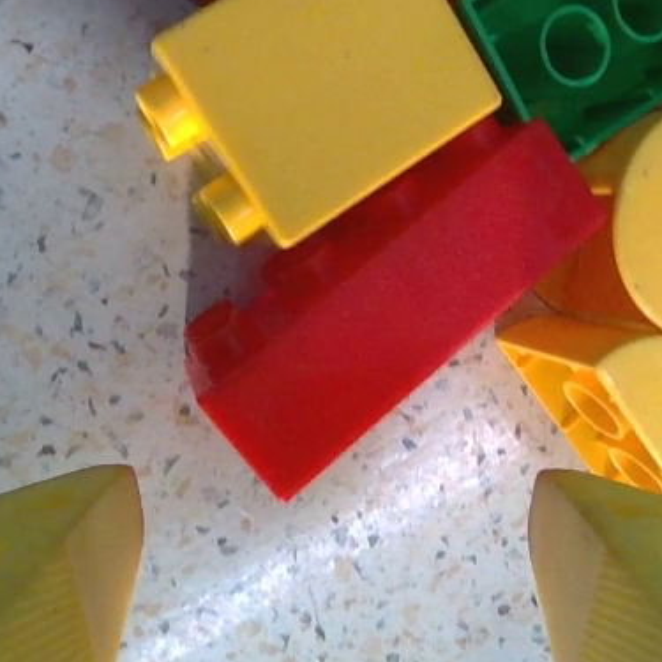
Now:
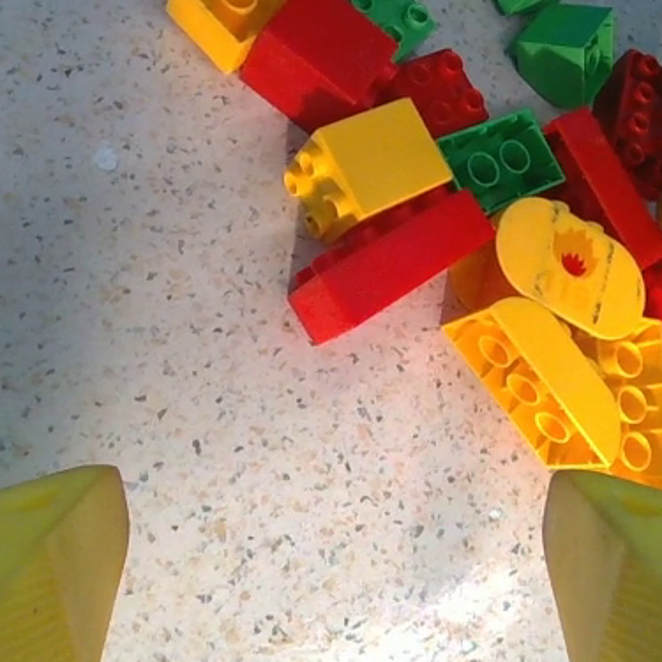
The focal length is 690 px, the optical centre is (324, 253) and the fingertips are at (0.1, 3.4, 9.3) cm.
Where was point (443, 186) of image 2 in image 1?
[485, 121]
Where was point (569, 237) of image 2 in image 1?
out of view
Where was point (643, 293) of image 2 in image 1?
out of view
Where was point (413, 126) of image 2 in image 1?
out of view
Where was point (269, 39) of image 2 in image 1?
out of view
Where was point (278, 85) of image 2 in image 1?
out of view
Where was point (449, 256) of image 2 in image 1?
[504, 289]
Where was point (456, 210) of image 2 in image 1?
[518, 176]
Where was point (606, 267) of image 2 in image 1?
out of view
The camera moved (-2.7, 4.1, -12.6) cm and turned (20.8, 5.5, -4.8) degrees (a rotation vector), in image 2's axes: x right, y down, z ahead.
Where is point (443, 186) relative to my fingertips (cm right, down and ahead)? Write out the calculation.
Match in image 1: (485, 121)
Lens distortion: small
Corrected for the turn = (485, 121) rotated by (-20.8, -5.5, 4.8) degrees = (416, 385)
Parallax in y = 385 - 186 = 199 px
Pixels from centre = 385 - 253 = 132 px
Depth = (focal length × move down - pixels from centre × move ahead) / parallax = (690 × 4.1 - 132 × (-12.6)) / 199 = (2829 - (-1663.2)) / 199 = 4492.2 / 199 = 22.6 cm
Right of the camera = (x - centre x) × depth / focal length = (443 - 324) × 22.6 / 690 = 3.9 cm
Down from the camera = (y - centre y) × depth / focal length = (186 - 253) × 22.6 / 690 = -2.2 cm
From the fingertips = (right, down, depth) - fingertips = (3.9, -2.2, 22.6) - (0.1, 3.4, 9.3) = (3.8, -5.6, 13.3) cm
Between the fingers? no
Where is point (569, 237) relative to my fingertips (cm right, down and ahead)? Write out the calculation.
Match in image 1: out of view, so can't triangulate
Estimated depth ≈ 23.8 cm
Right of the camera = (x - centre x) × depth / focal length = (569 - 324) × 23.8 / 690 = 8.5 cm
Down from the camera = (y - centre y) × depth / focal length = (237 - 253) × 23.8 / 690 = -0.6 cm
From the fingertips = (right, down, depth) - fingertips = (8.5, -0.6, 23.8) - (0.1, 3.4, 9.3) = (8.4, -4.0, 14.5) cm
Between the fingers? no
